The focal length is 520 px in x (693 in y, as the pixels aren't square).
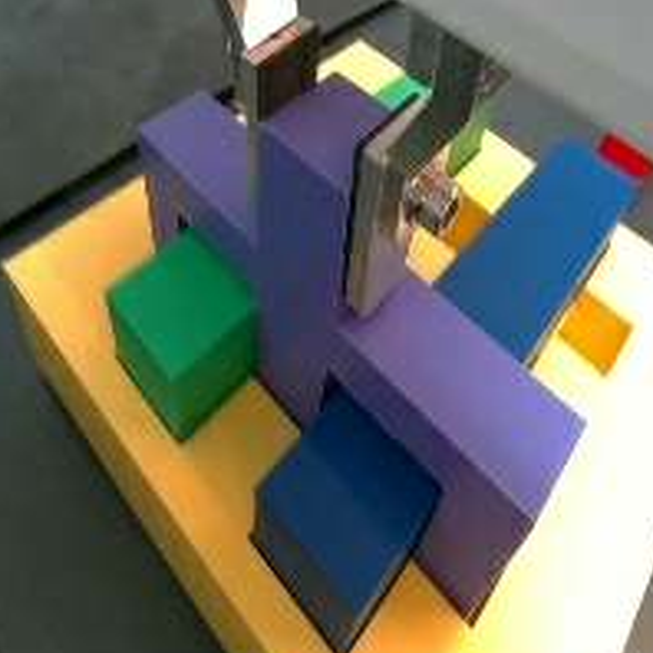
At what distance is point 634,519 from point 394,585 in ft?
0.288

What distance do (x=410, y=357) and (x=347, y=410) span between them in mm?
23

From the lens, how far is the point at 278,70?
5.15 inches

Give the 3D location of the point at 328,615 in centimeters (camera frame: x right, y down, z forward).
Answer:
(0.0, 5.8, 13.6)

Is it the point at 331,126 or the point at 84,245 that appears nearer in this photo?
the point at 331,126

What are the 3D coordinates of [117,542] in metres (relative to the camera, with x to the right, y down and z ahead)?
(-0.085, 0.066, 0.204)

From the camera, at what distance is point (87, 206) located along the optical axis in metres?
0.300

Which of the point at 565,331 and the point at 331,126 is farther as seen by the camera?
the point at 565,331

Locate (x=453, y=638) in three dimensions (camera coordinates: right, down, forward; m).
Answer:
(0.037, 0.069, 0.153)

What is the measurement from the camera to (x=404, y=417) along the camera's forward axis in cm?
14.0

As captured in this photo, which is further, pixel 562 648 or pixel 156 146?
pixel 156 146

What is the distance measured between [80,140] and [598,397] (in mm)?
288

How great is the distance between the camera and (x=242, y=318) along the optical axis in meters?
0.169

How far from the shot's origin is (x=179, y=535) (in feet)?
0.539

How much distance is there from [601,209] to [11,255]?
0.293 m

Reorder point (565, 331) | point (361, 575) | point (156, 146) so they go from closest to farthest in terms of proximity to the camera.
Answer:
point (361, 575)
point (156, 146)
point (565, 331)

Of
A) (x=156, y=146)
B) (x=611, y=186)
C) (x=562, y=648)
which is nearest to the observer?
(x=562, y=648)

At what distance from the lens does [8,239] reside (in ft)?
0.915

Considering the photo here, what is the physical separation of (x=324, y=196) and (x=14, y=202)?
0.233 metres

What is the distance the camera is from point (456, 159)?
0.264 metres

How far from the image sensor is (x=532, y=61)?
68 mm

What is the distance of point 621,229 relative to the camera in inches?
10.34
